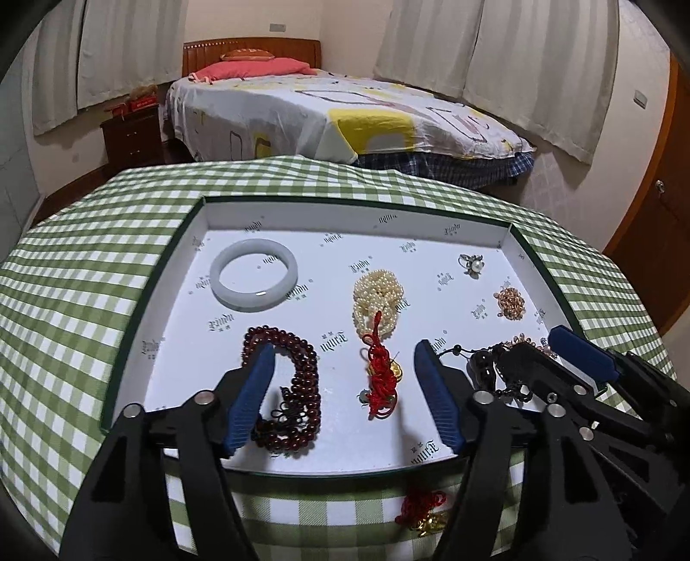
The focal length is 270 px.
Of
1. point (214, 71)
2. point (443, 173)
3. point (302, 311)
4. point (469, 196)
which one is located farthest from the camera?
point (214, 71)

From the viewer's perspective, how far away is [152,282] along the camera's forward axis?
0.465 feet

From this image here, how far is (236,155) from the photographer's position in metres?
0.68

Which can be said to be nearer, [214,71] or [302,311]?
[302,311]

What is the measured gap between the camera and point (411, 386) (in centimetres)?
15.3

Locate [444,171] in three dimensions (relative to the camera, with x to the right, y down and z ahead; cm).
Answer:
(28.5, -30.8, 68.5)

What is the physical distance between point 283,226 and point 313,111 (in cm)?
29.5

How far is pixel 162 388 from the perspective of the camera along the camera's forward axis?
4.90 inches

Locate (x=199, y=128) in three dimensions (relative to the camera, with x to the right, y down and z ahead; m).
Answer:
(-0.636, -0.656, 0.900)

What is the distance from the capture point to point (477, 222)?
0.26 metres

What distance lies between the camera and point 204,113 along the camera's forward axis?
0.80 metres

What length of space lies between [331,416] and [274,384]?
3.8 cm

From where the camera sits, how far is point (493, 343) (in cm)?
18.2

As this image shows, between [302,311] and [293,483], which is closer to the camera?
[293,483]

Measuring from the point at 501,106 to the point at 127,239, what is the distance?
1.75m

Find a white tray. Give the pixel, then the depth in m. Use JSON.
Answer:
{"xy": [180, 277], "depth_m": 0.180}

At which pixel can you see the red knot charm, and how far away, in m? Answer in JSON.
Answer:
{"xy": [379, 376], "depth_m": 0.145}

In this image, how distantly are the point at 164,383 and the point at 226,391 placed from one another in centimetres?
9.2

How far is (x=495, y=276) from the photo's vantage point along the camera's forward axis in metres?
0.24
